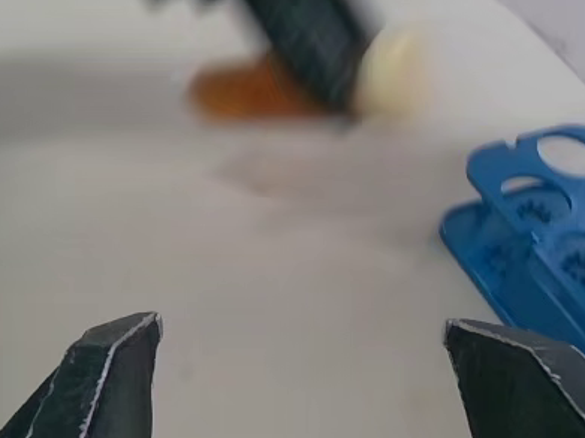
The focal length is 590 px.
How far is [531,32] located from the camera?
44.5 cm

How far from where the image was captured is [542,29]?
44.8 centimetres

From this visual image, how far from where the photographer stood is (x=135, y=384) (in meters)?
0.08

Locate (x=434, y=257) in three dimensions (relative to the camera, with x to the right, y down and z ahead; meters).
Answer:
(0.069, 0.019, 0.293)

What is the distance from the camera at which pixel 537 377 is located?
74 mm

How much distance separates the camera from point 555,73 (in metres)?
0.41

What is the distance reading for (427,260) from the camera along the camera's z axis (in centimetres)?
29.1

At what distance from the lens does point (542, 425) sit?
0.237 feet

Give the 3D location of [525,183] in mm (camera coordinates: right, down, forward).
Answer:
(100, -15, 261)

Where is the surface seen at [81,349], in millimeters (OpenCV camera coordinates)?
(-27, 17, 74)

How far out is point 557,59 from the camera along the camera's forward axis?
0.42m

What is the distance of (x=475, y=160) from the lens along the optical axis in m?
0.26
